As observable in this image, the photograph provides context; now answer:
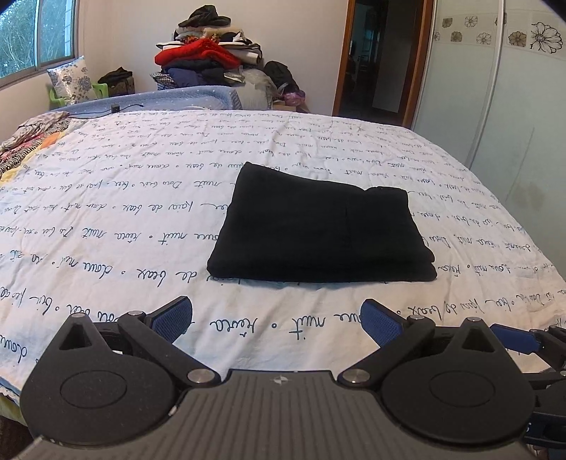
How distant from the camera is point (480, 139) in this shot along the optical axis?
2.644ft

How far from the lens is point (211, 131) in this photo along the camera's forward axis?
61.9 centimetres

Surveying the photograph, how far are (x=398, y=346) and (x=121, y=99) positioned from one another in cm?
157.6

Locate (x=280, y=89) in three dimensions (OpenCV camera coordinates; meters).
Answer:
(0.007, -1.331, 2.098)

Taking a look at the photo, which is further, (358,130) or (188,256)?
(358,130)

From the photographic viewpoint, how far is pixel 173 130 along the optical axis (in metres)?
0.624

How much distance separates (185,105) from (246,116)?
52.3 cm

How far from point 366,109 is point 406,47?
119.7cm

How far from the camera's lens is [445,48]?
959mm

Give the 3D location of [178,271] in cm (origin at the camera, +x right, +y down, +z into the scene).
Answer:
(-10.6, 3.4, 26.3)

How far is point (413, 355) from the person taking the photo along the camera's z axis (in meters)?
0.072

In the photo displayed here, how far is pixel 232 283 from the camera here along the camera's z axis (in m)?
0.255

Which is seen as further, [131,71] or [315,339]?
[131,71]

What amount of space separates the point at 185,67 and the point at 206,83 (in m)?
0.231

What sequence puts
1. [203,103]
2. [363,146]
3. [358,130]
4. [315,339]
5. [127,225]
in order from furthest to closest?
[203,103] → [358,130] → [363,146] → [127,225] → [315,339]

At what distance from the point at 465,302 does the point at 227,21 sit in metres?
2.654

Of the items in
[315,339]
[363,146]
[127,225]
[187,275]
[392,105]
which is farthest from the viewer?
[392,105]

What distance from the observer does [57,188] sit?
0.376 meters

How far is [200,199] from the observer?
37.1 centimetres

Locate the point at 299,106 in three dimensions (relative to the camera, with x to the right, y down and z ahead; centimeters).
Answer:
(18.6, -123.5, 224.6)

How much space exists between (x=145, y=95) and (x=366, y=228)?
4.543 ft

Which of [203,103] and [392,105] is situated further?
[392,105]

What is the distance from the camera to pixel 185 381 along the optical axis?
57mm
